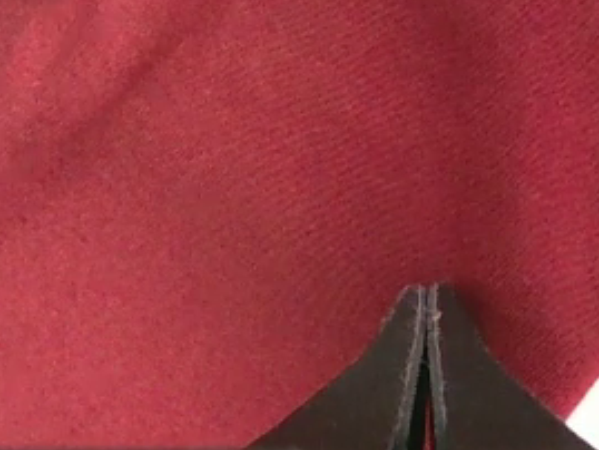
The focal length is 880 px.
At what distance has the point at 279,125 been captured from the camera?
0.474 ft

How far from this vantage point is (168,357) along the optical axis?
15.5 cm

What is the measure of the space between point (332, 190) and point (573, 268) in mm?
41

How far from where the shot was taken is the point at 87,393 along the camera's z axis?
0.160 meters

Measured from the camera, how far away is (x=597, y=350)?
0.443 feet

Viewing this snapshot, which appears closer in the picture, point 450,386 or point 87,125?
point 450,386

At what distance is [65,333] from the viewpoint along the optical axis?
0.159 meters

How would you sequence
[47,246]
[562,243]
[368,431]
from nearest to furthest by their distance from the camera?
[368,431]
[562,243]
[47,246]

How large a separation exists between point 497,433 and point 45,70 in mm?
101

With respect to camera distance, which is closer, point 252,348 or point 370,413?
point 370,413

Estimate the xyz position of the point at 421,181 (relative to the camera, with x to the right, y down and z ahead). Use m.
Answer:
(0.020, -0.007, 0.141)

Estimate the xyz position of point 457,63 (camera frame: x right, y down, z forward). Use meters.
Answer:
(0.025, -0.026, 0.137)

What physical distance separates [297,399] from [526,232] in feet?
0.156

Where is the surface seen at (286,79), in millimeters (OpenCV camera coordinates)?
(-2, -24, 143)

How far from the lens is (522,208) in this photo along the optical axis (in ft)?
0.448

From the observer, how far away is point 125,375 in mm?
158

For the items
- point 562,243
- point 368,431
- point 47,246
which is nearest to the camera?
point 368,431

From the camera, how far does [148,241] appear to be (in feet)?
0.502

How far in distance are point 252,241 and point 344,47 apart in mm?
35

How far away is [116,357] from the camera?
0.517ft

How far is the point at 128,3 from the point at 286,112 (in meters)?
0.031

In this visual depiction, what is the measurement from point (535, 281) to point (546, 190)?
0.048ft
